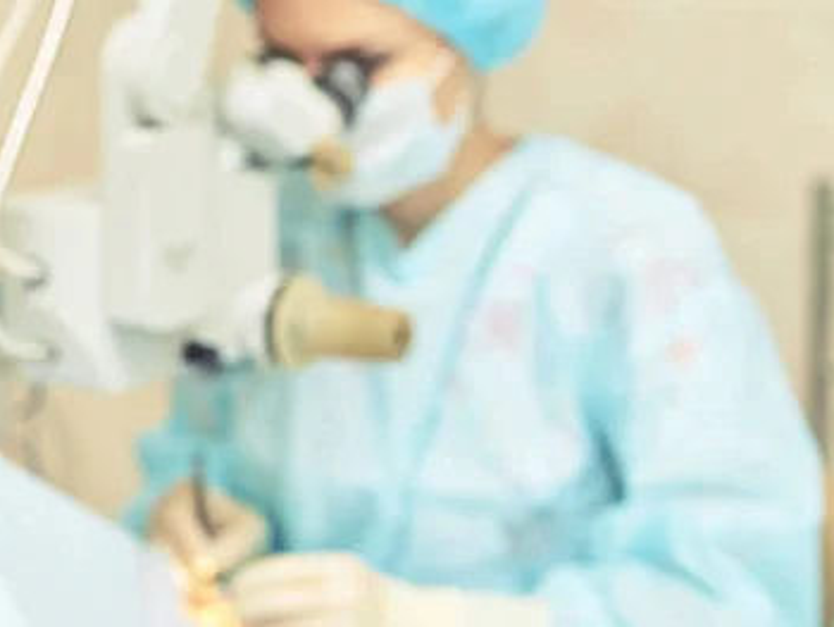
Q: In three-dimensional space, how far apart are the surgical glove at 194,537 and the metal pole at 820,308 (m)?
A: 0.63
